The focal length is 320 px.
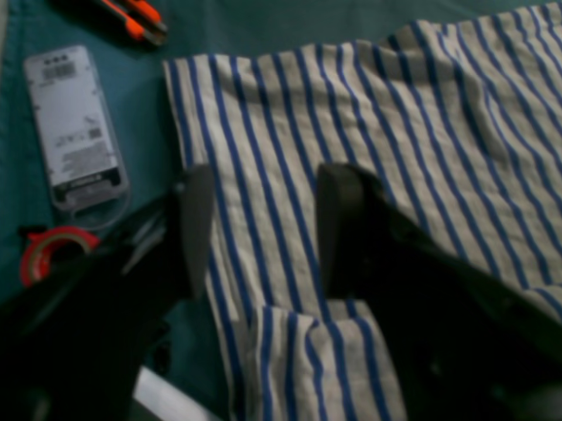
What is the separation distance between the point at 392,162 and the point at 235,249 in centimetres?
13.6

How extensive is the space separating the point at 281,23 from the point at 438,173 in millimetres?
187

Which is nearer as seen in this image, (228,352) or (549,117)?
(228,352)

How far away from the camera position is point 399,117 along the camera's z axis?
25.7 centimetres

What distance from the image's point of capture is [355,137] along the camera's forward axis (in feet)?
0.821

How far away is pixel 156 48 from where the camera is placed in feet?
0.886

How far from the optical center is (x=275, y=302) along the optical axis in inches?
8.29

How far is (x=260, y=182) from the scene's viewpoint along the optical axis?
23.3cm

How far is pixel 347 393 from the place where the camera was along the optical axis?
0.196m

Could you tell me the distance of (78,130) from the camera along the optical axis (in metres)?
0.225

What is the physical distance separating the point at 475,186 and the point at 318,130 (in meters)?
0.126

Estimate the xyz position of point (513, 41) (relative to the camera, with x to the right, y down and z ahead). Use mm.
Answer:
(208, -151, 287)

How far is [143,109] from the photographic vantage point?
0.251 meters

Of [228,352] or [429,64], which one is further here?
[429,64]

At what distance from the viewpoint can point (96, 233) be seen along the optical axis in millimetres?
218

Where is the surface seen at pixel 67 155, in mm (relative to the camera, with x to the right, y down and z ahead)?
(-149, -39, 219)

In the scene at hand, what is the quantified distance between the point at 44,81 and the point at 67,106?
0.030m

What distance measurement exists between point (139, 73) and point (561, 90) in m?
0.358

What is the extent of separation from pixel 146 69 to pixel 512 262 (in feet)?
1.047

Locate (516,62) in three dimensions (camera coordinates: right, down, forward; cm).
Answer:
(20.6, -13.0, 28.0)
